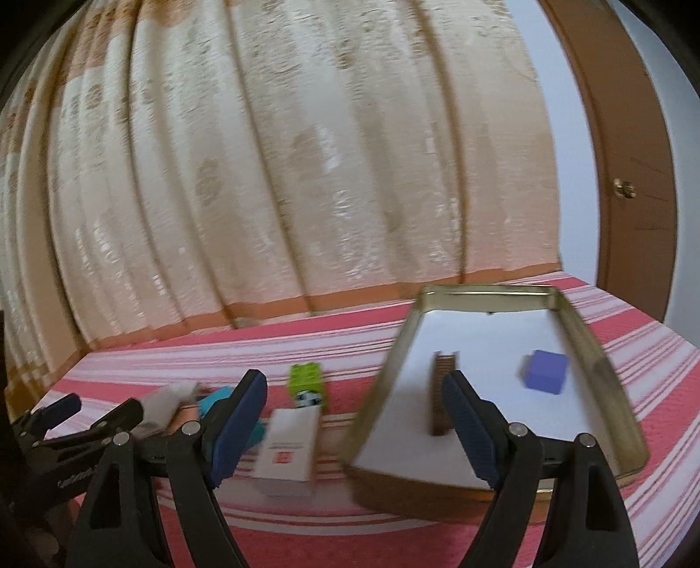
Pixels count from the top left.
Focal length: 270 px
Which is nearer in depth, the spot at column 450, row 105 or the spot at column 470, row 439?
Answer:
The spot at column 470, row 439.
How far away from the viewer does the spot at column 471, row 154 sit? Measure in cm. No need to be exact.
Answer:
34 cm.
The spot at column 399, row 520 vs the spot at column 426, row 150: is the first one farther from the camera?
Answer:
No.
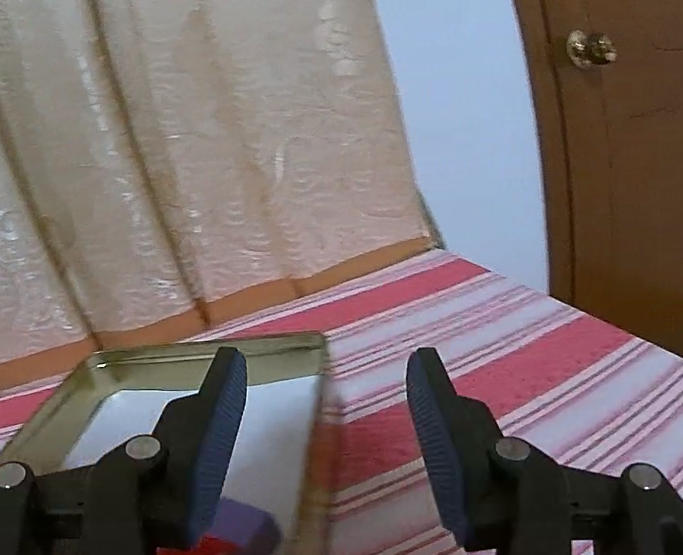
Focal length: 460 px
Which is nearer in depth, the spot at column 286, row 480 or the spot at column 484, row 28?
Answer:
The spot at column 286, row 480.
How far away from the viewer does the spot at column 147, row 415 sit? Measure in cm. No need to be exact.
Answer:
31 cm.
The spot at column 16, row 324 vs the spot at column 580, row 168: is the first one farther from the camera?
Answer:
No.
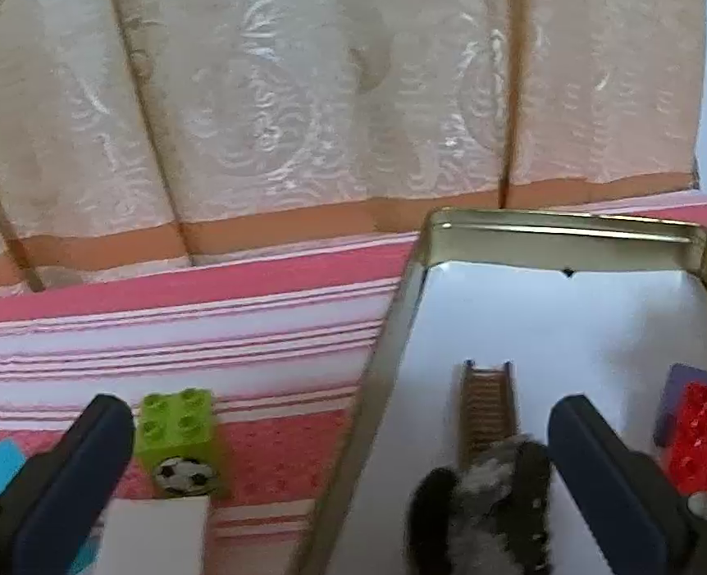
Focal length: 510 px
Which is nearer in depth, the spot at column 462, row 187 or the spot at column 397, row 371?
Answer:
The spot at column 397, row 371.
How far away from the viewer does the spot at column 111, row 508 sit? Measure in cm. No need to be exact.
Answer:
16 cm.
The spot at column 75, row 284 vs the spot at column 538, row 475: is the first one farther from the camera?
Answer:
Yes.
